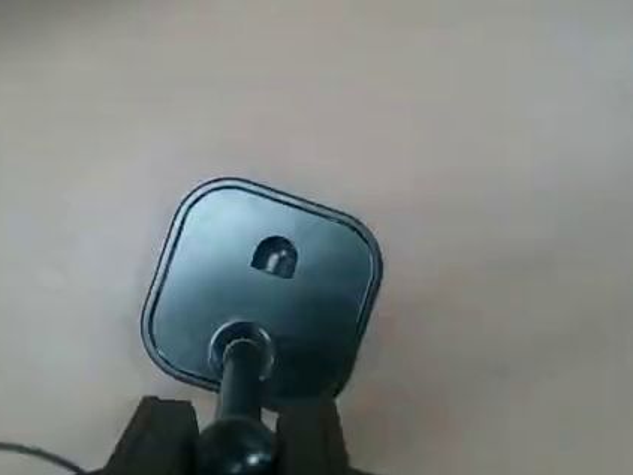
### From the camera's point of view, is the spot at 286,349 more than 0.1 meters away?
Yes.

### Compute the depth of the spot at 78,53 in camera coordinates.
Approximately 34.2 centimeters.

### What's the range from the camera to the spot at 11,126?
Approximately 33.5 centimeters.

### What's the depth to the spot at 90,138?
Approximately 34.0 centimeters.

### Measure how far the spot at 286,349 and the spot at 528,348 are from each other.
Approximately 15.2 centimeters.

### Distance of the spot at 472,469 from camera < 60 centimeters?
Yes.

